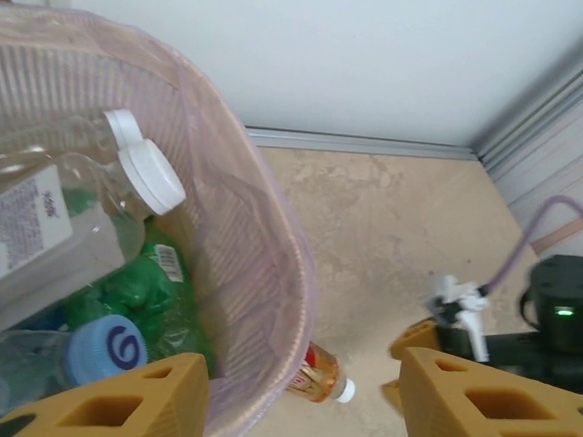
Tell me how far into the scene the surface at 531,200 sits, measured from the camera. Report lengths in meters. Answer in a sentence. Along the camera's viewing axis, the surface at 531,200 is 0.903 meters out.
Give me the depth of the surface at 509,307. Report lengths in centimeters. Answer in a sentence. Looking through the camera, the surface at 509,307 is about 70.3 centimeters away.
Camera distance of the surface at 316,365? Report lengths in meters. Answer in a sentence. The camera sees the surface at 316,365 at a depth of 0.432 meters.
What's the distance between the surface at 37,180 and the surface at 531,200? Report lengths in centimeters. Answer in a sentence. A string stretched from the surface at 37,180 to the surface at 531,200 would measure 98.3 centimeters.
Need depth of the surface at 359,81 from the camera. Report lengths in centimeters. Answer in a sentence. The depth of the surface at 359,81 is 73.8 centimeters.
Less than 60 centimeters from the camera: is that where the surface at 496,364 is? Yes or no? Yes
